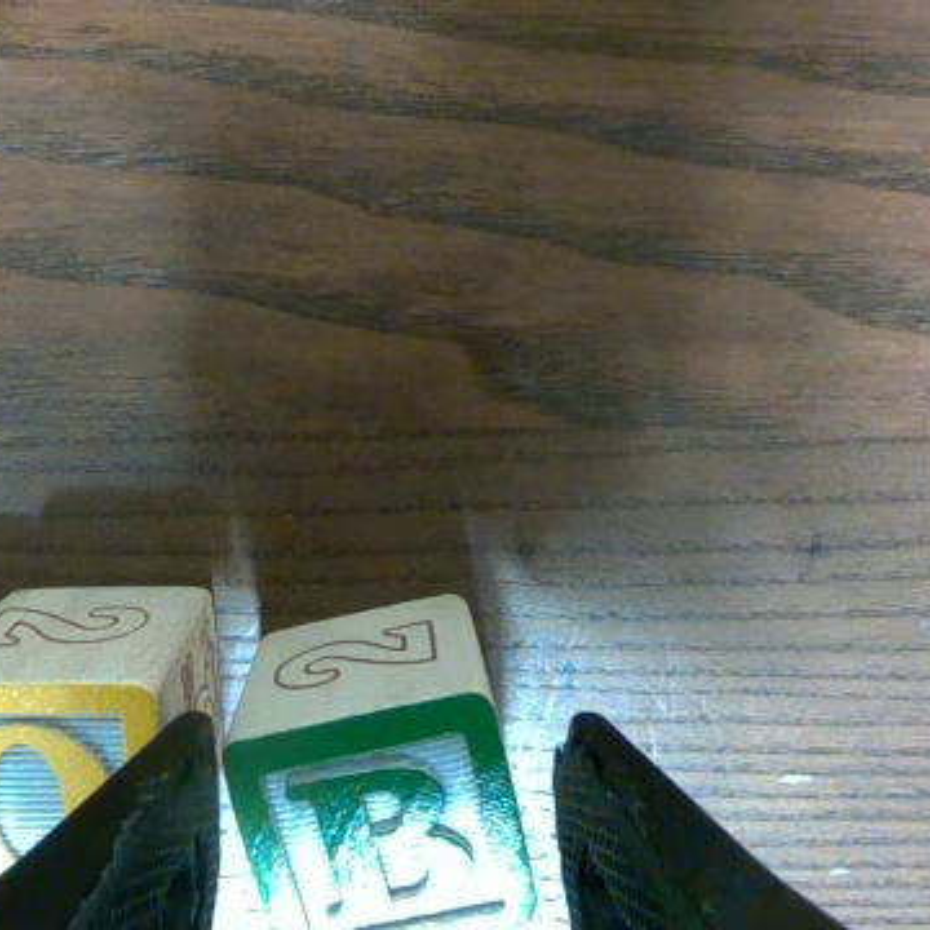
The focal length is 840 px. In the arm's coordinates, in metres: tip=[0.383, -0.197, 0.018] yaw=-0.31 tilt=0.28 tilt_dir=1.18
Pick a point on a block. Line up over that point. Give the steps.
Block: at (365, 753)
Spot straight below the gripper: (373, 762)
Offset right in the image ≈ -0.001 m
Offset up in the image ≈ 0.005 m
Image right, in the arm's axes = (cos(yaw), sin(yaw)) = (cos(-0.31), sin(-0.31)) = (0.952, -0.305)
Image up, in the arm's axes = (-sin(yaw), cos(yaw)) = (0.305, 0.952)
Move = offset right * image right + offset up * image up = -0.001 * (0.952, -0.305) + 0.005 * (0.305, 0.952) = (0.001, 0.005) m
Goal = tip + move = (0.383, -0.197) + (0.001, 0.005) = (0.384, -0.192) m
Length of the move = sqrt(0.001^2 + 0.005^2) = 0.005 m
Lined up before moving (within 0.02 m)? 0.005 < 0.02, so yes
